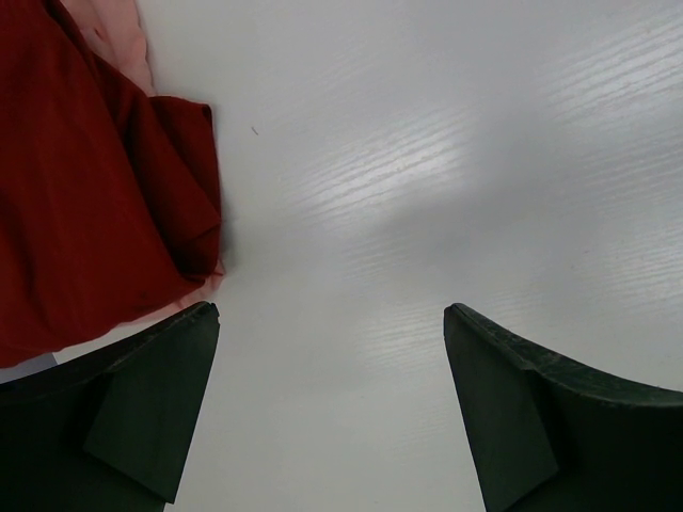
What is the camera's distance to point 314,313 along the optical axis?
29.7cm

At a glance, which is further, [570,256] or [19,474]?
[570,256]

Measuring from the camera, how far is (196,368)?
13.1cm

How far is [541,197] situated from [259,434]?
10.78 inches

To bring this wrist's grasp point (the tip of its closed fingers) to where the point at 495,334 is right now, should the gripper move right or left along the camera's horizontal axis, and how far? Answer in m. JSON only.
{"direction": "right", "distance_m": 0.045}

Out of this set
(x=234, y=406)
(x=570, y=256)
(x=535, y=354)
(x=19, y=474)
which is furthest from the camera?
(x=234, y=406)

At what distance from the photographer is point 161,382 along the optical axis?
0.106m

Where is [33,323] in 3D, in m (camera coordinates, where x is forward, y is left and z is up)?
(0.295, 0.222, -0.044)

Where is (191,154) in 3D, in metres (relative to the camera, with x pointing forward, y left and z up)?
(0.282, 0.104, 0.073)

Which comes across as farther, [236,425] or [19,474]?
[236,425]

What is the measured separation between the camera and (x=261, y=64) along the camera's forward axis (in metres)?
0.266

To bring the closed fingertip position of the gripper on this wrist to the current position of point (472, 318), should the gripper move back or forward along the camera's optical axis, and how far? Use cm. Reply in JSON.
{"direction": "back", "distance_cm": 2.8}

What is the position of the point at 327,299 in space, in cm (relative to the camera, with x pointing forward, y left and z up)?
(29.2, 1.2, -2.6)

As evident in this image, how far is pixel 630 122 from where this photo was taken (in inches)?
8.48

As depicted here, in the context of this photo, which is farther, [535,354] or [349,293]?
[349,293]

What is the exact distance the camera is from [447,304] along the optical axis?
0.267m

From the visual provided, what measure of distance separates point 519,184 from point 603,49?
77mm

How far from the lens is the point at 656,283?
9.01 inches

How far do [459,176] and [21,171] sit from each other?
10.81 inches

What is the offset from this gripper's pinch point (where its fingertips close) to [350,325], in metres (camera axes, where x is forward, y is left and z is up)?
(0.142, -0.010, -0.028)

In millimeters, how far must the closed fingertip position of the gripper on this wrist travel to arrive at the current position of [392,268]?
129

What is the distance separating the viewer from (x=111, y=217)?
257 mm

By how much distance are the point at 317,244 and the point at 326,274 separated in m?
0.021

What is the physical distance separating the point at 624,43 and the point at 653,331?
0.512ft

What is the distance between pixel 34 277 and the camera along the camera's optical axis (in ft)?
0.935

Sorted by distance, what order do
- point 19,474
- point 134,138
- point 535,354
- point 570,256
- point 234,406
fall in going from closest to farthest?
point 19,474
point 535,354
point 570,256
point 134,138
point 234,406
